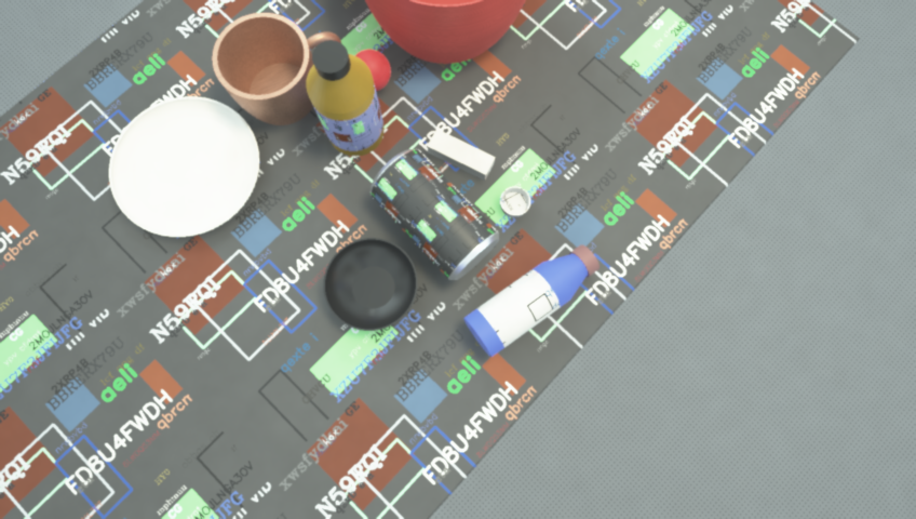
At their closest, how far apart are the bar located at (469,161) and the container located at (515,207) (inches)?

1.0 inches

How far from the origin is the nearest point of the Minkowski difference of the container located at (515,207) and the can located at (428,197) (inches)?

1.1 inches

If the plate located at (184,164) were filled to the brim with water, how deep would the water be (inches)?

0.4 inches

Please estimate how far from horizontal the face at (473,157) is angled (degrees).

0°

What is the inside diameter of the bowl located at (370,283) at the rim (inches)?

3.5 inches

